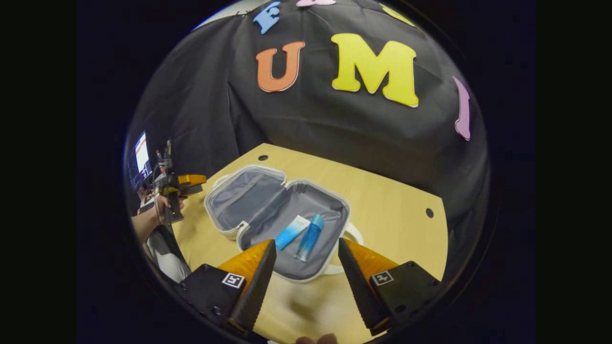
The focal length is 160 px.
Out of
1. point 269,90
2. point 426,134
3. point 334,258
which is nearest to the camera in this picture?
point 334,258

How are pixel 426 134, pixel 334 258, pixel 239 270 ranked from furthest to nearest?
pixel 426 134 > pixel 334 258 > pixel 239 270

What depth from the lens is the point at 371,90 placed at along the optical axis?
0.447 metres

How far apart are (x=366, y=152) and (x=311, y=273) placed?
0.559m

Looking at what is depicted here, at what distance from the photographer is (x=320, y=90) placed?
0.499 m

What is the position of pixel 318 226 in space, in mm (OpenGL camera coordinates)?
(27, -152, -374)

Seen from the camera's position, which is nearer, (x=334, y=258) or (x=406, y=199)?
(x=334, y=258)

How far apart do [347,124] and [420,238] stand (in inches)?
21.98

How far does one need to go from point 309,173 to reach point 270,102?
374mm

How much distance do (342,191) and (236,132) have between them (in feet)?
1.914

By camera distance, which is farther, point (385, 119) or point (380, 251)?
point (385, 119)

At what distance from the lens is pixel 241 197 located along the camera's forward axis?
19.20 inches

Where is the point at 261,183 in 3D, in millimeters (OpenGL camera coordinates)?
(-174, -35, -544)

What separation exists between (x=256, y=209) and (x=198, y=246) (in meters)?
0.248

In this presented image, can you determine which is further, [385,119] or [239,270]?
[385,119]

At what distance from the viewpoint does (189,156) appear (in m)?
0.725

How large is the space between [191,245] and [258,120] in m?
0.611

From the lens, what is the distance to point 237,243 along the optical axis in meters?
0.274

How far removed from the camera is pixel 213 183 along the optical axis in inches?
22.00

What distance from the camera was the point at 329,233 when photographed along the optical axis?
0.372m

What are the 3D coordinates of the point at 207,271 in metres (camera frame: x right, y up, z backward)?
(-0.066, -0.073, -0.062)

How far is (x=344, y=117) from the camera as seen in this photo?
55.6cm

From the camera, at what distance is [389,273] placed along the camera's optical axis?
0.066 metres
